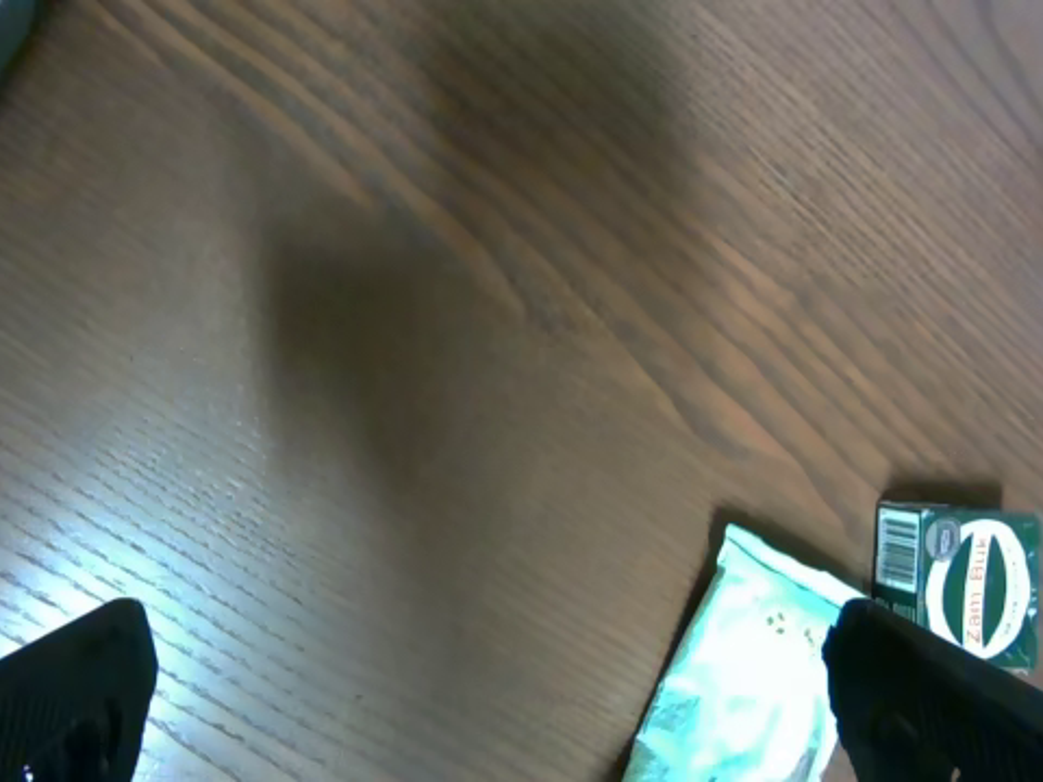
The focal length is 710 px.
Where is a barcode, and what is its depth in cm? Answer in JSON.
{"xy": [896, 563], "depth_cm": 27.9}
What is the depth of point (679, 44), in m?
0.263
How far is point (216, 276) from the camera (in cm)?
21.9
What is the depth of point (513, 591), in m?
0.246
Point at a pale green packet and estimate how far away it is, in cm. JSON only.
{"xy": [742, 720], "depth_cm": 24.0}
